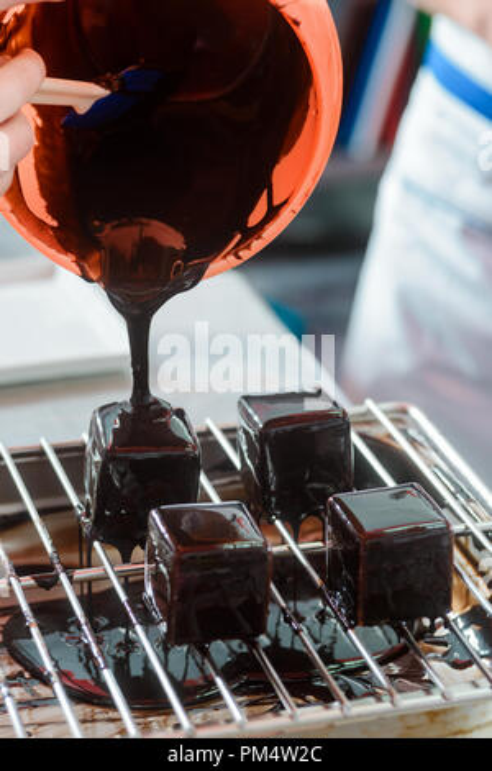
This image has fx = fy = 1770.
Report the depth value at the chocolate-coated cube cake at pixel 138,468. No need to be exact.
0.79m.
Width of the chocolate-coated cube cake at pixel 138,468 please. No need to be exact.
0.05m.
